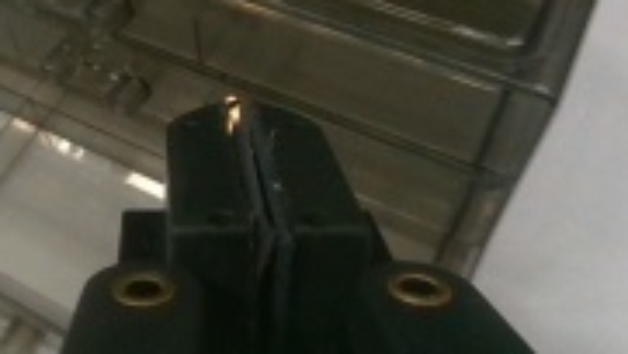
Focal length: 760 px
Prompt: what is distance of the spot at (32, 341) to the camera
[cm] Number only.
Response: 21.2

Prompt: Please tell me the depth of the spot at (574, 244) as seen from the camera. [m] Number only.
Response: 0.253

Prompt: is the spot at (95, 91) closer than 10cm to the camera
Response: No

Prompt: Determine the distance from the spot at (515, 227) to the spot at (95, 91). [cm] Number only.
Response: 13.9

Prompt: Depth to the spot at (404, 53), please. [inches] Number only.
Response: 6.3

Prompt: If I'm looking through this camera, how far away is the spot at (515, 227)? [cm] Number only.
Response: 25.6

